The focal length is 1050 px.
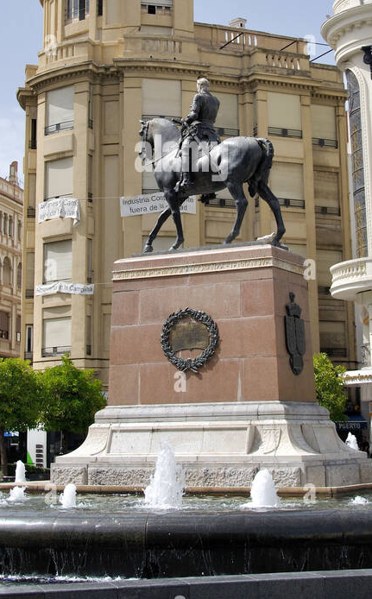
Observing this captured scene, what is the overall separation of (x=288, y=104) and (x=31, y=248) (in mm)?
16435

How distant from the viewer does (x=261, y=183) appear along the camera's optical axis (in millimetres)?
19188

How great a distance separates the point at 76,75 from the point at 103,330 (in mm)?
13243

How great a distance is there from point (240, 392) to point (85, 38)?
134 feet

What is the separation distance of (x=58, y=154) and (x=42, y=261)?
5589 mm

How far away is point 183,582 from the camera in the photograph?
9441mm

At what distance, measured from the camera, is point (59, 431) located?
5315 cm

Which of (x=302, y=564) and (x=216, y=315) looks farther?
(x=216, y=315)

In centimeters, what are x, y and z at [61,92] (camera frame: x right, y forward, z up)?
(-655, 5478, 1086)

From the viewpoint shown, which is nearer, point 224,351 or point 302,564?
point 302,564

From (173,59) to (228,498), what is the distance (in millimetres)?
40878

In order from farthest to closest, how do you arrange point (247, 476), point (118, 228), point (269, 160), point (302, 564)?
point (118, 228) → point (269, 160) → point (247, 476) → point (302, 564)

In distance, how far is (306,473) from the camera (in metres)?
15.8

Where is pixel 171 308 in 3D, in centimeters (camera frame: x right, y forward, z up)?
(-26, 1850, -15)

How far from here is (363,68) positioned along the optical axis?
138ft

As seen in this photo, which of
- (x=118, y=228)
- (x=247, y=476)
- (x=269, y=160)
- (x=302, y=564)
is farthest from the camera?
(x=118, y=228)

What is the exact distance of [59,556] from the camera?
11.2 m

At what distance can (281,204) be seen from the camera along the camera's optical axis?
57568 millimetres

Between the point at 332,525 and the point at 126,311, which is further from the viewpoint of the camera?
the point at 126,311

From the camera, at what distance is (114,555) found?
11.1m

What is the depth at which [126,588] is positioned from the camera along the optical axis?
9.15 meters

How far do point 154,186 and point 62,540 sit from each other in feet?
141

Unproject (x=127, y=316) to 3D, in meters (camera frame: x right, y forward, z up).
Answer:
(-1.04, 18.83, -0.29)
